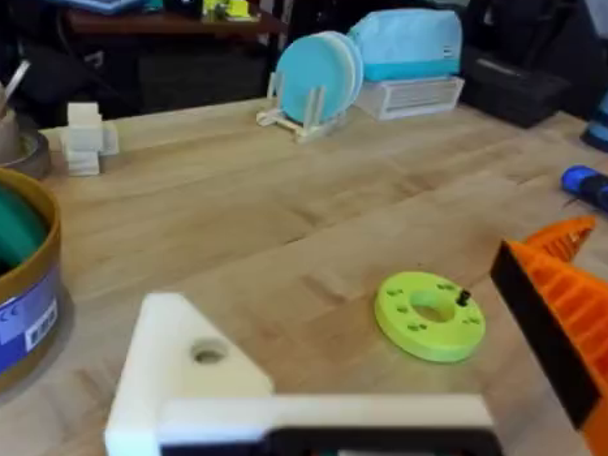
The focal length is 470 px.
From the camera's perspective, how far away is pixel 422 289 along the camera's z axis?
41.8cm

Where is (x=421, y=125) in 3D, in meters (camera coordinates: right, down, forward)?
(0.187, -0.164, 0.775)

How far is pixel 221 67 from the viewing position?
129.35 inches

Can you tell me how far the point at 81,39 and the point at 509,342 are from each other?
58.60 inches

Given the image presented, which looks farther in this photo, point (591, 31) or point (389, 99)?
point (591, 31)

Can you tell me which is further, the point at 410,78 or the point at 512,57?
the point at 512,57

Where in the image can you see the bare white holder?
(186, 369)

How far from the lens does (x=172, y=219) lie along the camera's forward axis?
464 mm

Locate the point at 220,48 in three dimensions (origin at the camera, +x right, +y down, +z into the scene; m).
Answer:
(-0.635, -1.360, 3.573)

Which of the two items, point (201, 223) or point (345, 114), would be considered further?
point (345, 114)

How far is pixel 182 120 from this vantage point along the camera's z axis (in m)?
0.647

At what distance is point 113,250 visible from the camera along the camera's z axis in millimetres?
415

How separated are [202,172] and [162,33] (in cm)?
104.5

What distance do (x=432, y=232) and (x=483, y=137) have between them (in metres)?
0.323

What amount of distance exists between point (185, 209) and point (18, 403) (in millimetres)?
241

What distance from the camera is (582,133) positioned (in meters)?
0.846

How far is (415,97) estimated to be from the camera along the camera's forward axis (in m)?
0.793

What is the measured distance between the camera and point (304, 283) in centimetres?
42.5
